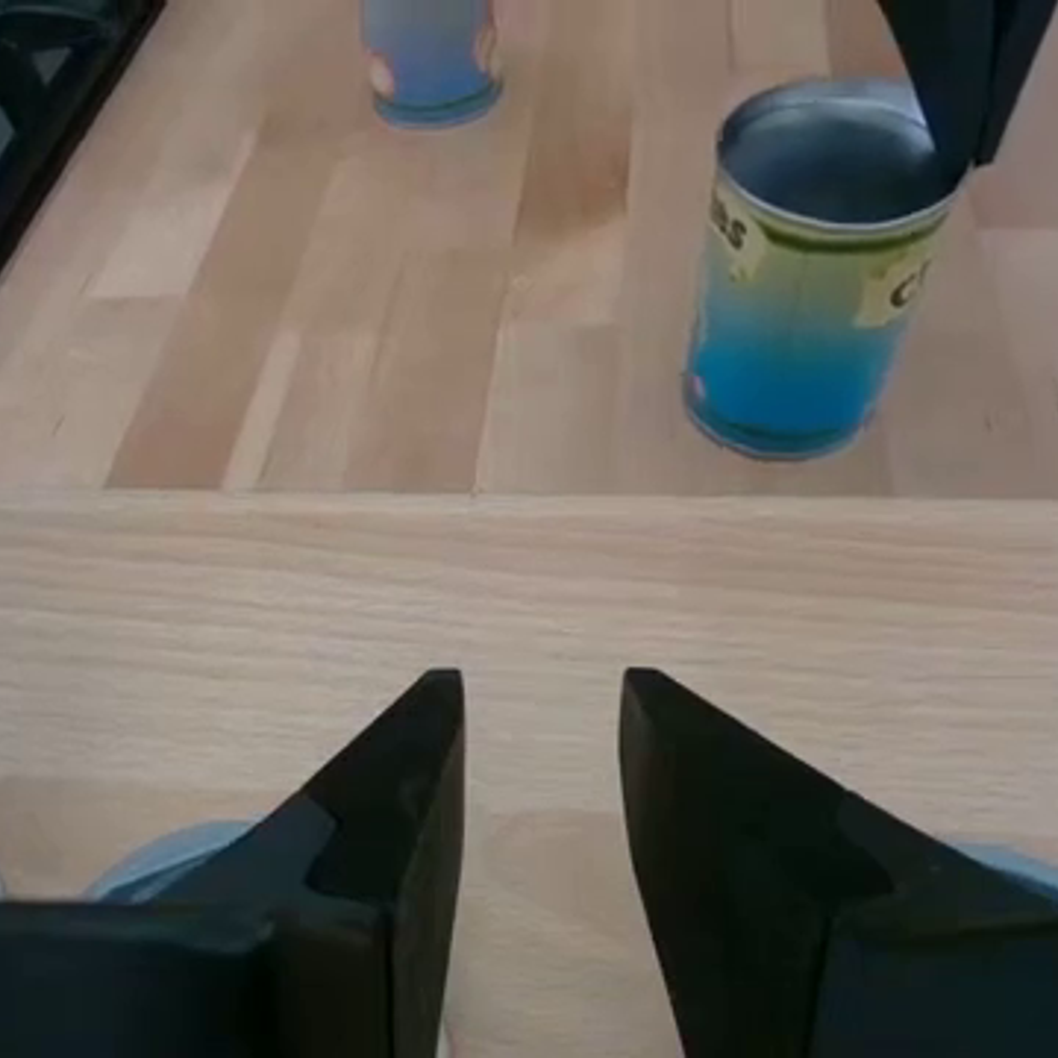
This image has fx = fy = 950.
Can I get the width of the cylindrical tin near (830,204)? 6.0cm or so.
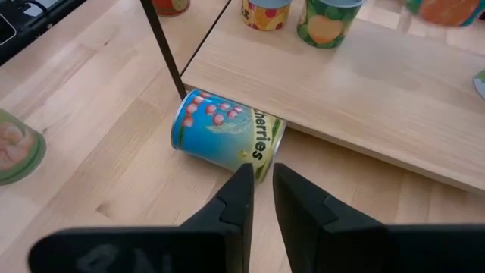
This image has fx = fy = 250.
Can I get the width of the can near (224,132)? 6.2cm or so.
